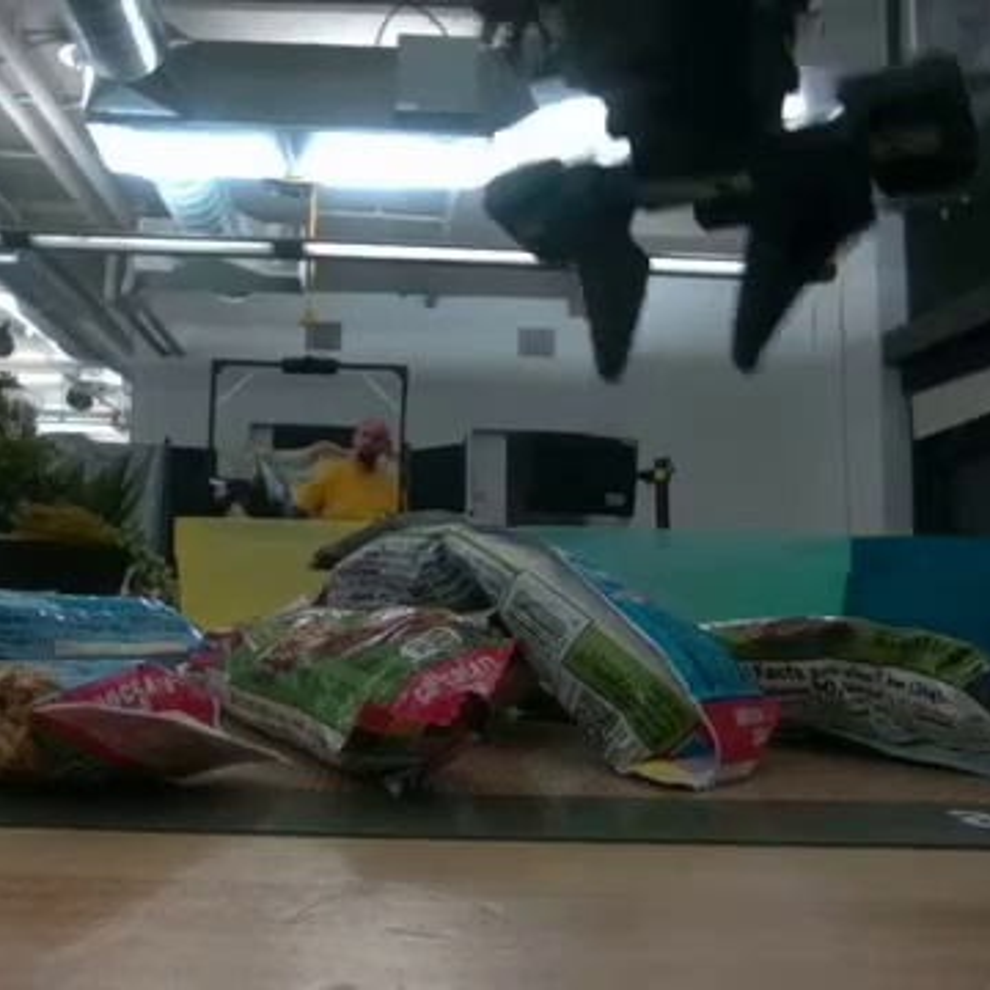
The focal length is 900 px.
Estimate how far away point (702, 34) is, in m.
0.29
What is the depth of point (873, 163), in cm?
31.2
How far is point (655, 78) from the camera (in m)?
0.32
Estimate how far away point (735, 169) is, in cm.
34.3
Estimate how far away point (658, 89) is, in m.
0.33
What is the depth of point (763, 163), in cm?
30.9
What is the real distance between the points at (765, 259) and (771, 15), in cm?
7.7
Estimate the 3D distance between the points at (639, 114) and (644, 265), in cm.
6.5
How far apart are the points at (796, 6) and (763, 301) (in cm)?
13.1
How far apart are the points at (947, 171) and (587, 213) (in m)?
0.13
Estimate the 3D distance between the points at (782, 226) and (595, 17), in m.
0.10
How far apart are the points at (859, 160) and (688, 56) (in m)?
0.07
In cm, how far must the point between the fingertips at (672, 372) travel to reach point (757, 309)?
3.8
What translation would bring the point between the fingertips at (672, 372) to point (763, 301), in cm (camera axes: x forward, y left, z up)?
-2.5, -2.4, 2.2
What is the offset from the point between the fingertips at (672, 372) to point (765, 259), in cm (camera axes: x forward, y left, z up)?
-2.3, -2.5, 3.6
